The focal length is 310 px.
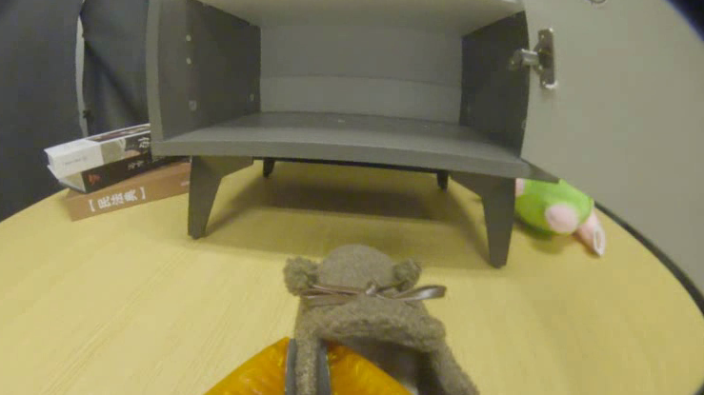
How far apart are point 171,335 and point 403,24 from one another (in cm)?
55.2

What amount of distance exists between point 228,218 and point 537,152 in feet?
1.15

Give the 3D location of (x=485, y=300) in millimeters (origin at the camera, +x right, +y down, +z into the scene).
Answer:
(132, 107, 266)

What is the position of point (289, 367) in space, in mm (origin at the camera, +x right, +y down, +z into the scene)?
(-23, 78, 106)

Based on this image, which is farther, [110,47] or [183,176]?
[110,47]

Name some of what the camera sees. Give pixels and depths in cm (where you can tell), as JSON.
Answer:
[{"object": "brown book", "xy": [129, 193], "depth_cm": 37.5}, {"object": "fuzzy brown shoe", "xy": [364, 306]}, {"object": "shoe cabinet", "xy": [340, 45], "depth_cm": 46.8}]

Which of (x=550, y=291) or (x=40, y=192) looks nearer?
(x=550, y=291)

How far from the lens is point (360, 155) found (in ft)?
0.83

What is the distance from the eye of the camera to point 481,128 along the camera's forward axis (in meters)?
0.42

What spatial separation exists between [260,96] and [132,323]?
0.45 m

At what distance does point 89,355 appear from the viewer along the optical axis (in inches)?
5.61

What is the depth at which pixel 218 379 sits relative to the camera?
159mm

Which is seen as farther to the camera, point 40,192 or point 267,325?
point 40,192

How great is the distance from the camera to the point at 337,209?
16.34 inches

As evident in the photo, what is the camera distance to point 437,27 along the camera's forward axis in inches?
16.41

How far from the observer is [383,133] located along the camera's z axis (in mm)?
321

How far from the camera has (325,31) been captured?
0.46m

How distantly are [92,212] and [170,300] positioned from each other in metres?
0.26
